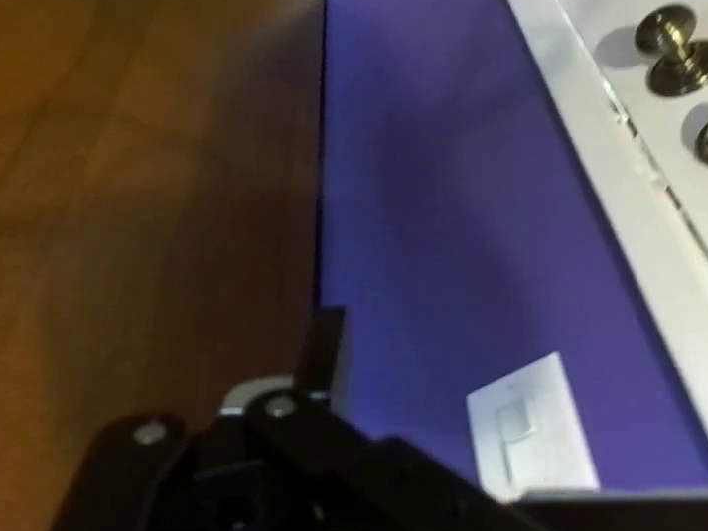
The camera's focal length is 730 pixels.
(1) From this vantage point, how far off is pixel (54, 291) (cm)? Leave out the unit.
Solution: 47
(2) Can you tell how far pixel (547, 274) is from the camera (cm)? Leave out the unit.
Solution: 58
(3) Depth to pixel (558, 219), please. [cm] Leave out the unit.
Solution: 61
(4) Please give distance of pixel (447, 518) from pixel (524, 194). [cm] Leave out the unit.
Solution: 61
